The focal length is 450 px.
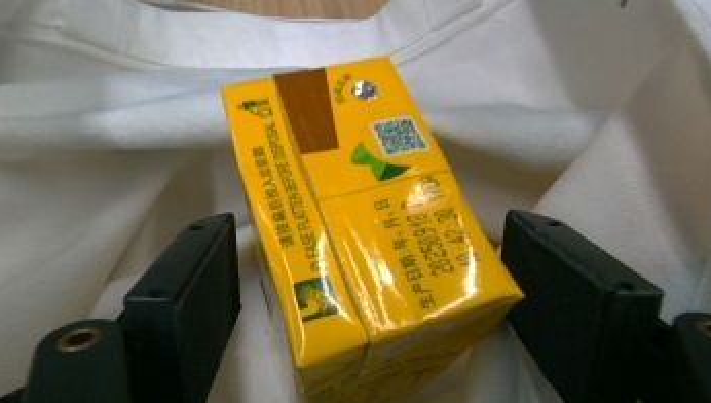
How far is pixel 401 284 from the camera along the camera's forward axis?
3.03 inches

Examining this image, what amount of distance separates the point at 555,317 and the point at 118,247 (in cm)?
13.2

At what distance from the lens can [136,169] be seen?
149mm

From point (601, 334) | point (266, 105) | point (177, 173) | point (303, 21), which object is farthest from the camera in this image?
point (303, 21)

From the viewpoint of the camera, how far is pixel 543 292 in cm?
8.2

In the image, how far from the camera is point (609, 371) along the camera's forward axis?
0.07 metres

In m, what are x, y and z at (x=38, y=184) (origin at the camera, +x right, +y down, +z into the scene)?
(-0.104, -0.006, 0.140)

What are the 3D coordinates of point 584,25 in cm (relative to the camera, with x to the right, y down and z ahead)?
(8.5, -6.6, 17.2)

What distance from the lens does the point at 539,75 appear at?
0.18 meters

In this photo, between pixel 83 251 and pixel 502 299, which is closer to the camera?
pixel 502 299

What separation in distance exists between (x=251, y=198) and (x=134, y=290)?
2.6 centimetres

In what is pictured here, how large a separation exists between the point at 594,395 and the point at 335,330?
0.04 meters

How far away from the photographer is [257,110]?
95mm

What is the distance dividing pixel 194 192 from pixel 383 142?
101mm

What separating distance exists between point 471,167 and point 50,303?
0.14m

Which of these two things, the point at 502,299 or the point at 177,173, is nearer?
the point at 502,299

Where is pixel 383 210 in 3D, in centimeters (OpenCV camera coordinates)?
(0.5, 0.2, 8.4)

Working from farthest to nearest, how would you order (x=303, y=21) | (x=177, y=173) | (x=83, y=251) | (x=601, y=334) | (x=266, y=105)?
(x=303, y=21) > (x=177, y=173) > (x=83, y=251) > (x=266, y=105) > (x=601, y=334)

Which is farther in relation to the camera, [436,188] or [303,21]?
[303,21]

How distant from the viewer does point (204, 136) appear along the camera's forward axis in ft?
0.46

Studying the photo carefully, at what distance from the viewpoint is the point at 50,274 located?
0.13m

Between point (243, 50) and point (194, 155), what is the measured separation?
0.270 feet

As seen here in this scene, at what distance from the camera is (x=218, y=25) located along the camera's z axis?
21.5cm
